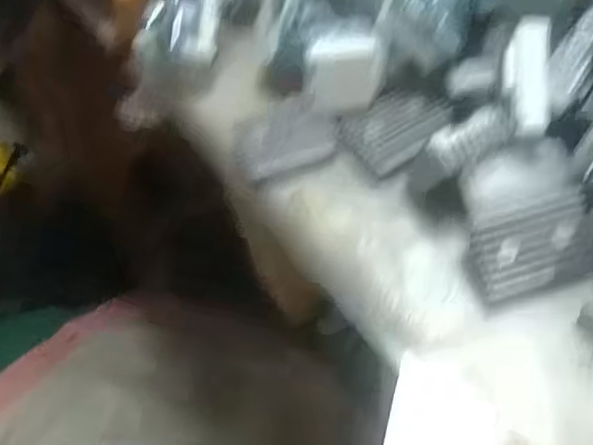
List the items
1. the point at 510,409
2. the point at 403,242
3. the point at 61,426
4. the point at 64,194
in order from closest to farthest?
1. the point at 510,409
2. the point at 403,242
3. the point at 61,426
4. the point at 64,194

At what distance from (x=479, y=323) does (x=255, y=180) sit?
0.117m

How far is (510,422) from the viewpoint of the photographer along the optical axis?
226 millimetres

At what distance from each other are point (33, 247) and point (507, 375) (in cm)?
118.1

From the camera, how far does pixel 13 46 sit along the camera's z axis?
1.476m

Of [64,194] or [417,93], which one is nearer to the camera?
[417,93]

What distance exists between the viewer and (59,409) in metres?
1.017

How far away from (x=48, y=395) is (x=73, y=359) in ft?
0.255

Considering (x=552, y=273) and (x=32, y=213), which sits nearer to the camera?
(x=552, y=273)

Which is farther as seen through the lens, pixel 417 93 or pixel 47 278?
pixel 47 278

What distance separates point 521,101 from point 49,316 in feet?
3.858

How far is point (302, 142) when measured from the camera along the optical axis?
0.969ft

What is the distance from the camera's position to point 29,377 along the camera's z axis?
3.501 ft

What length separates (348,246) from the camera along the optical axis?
0.274m

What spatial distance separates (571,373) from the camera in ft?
0.768

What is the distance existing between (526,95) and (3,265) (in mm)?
1204

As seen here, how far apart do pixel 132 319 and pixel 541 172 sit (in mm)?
898

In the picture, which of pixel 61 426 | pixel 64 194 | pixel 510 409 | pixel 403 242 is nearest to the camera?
pixel 510 409

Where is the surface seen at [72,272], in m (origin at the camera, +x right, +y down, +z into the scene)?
(-0.439, 0.097, 1.255)

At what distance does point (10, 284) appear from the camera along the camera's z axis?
1.242m

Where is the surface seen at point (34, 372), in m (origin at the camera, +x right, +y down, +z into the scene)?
(-0.436, 0.249, 1.064)

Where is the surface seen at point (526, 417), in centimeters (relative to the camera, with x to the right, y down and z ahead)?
(8.3, 7.1, 22.6)

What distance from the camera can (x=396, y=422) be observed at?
240 millimetres
